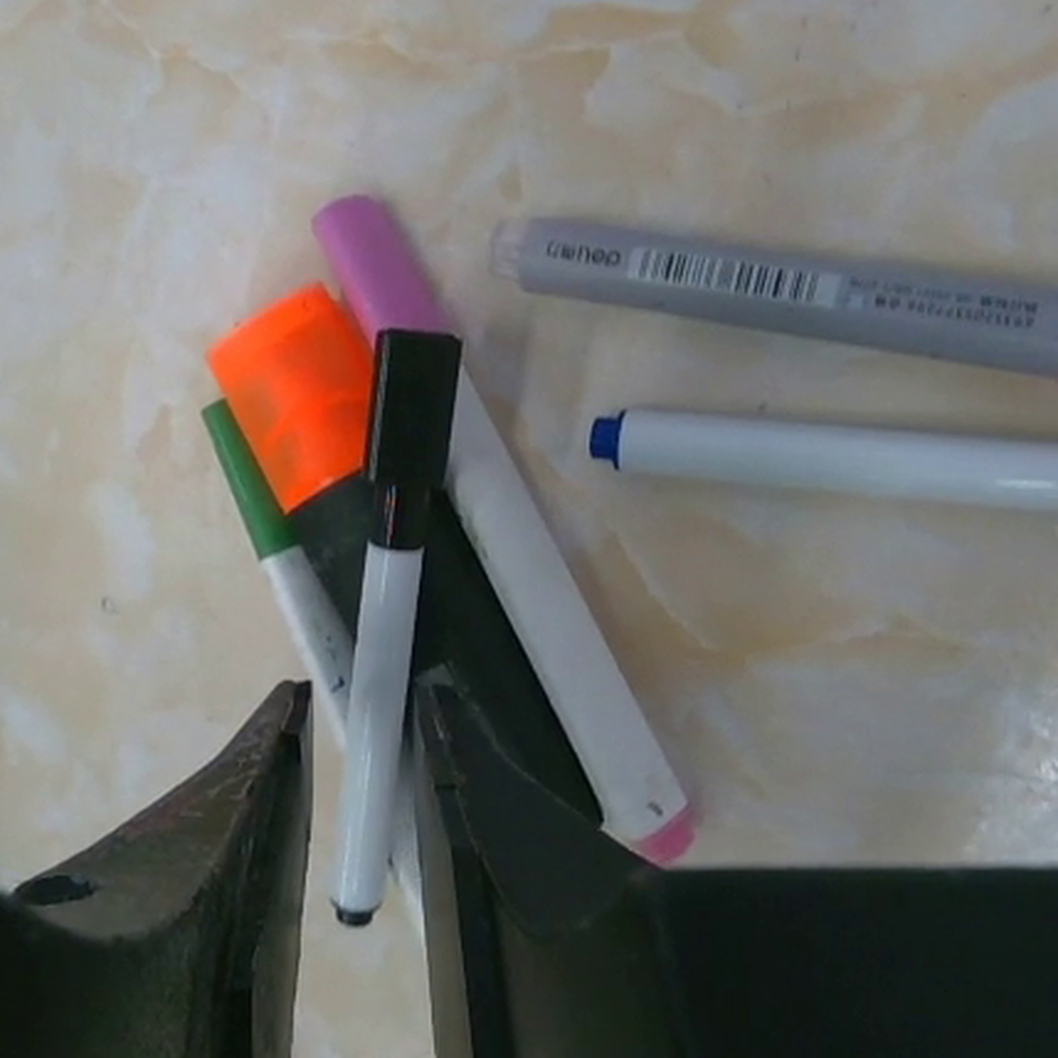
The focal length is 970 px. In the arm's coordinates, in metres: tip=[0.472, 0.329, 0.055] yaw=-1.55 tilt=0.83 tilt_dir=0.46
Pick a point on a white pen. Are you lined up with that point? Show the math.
White pen: pixel (418, 363)
Going straight down, the gripper lands at: (393, 679)
Gap right in the image ≈ 0.006 m
Gap up in the image ≈ 0.050 m
Image right, in the arm's axes = (cos(yaw), sin(yaw)) = (cos(-1.55), sin(-1.55)) = (0.021, -1.000)
Image up, in the arm's axes = (-sin(yaw), cos(yaw)) = (1.000, 0.021)
Move = gap right × image right + gap up × image up = 0.006 × (0.021, -1.000) + 0.050 × (1.000, 0.021) = (0.050, -0.005) m
New position = tip + move = (0.472, 0.329) + (0.050, -0.005) = (0.522, 0.324) m
Distance to move = √(0.050² + (-0.005)²) = 0.050 m
Lined up (within 0.02 m)? 0.050 ≥ 0.02, so no
